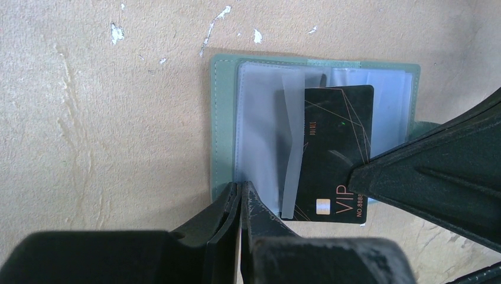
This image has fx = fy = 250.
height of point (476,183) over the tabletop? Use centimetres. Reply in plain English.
Its height is 7.7 cm.
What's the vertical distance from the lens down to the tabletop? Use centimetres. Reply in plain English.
The camera is at 14.0 cm.
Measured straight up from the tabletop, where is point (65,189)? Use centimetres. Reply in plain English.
Its height is 0.0 cm.
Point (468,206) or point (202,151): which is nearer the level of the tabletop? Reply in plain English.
It's point (202,151).
